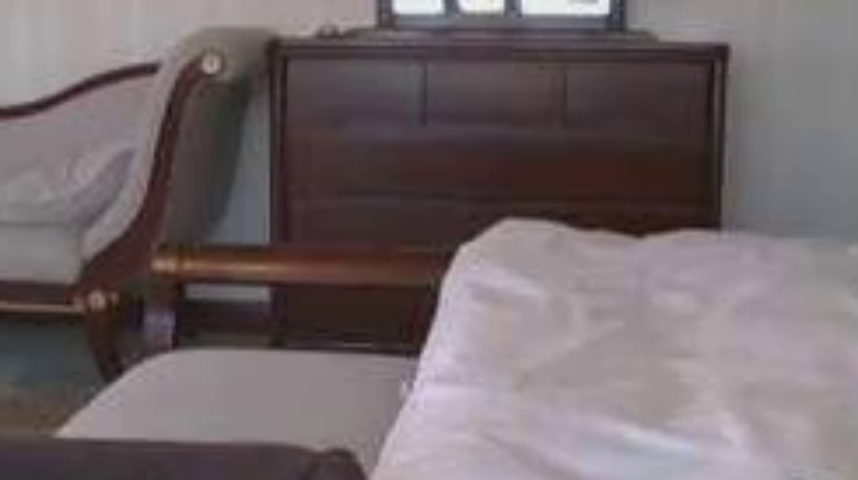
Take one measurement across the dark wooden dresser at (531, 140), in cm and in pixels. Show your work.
Actual size ~ 113.9 cm
Edge pixels: (274, 140), (723, 140)
Apparent size = 723 - 274 = 449 px
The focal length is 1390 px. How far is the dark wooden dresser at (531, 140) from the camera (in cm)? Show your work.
Depth = focal length * actual size / apparent size = 1390 * 113.9 / 449 = 352.6 cm
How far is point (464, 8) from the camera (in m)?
3.929
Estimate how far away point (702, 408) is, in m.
1.141
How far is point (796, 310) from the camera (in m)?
1.524
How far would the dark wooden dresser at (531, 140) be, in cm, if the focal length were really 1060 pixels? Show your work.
Depth = focal length * actual size / apparent size = 1060 * 113.9 / 449 = 268.9 cm
